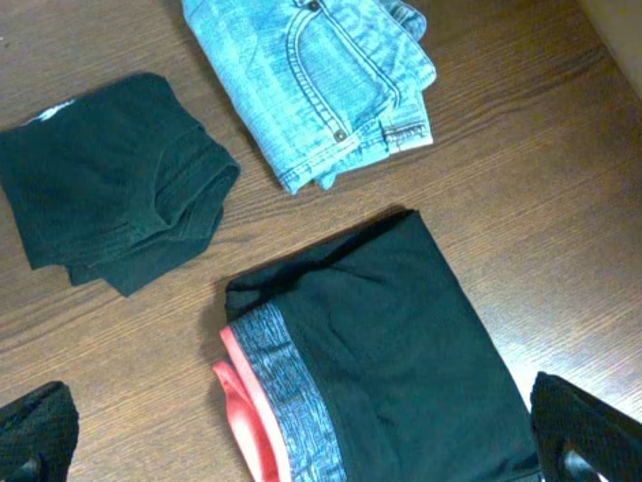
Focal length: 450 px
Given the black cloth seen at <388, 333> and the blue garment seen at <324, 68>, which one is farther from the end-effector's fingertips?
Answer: the blue garment
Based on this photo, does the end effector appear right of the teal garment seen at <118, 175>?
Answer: yes
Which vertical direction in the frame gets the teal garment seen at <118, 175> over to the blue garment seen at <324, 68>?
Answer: up
